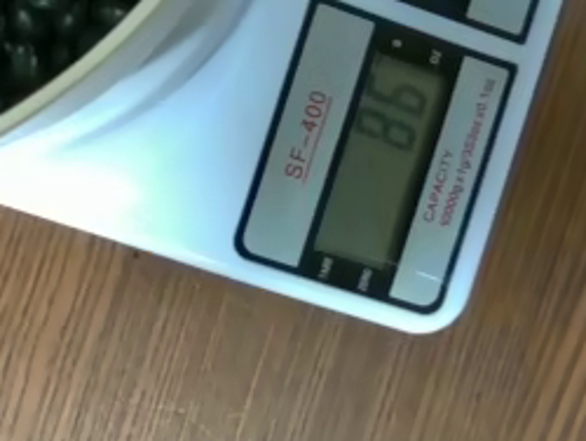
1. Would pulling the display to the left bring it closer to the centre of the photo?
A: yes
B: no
A
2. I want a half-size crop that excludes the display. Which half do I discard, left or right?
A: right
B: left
A
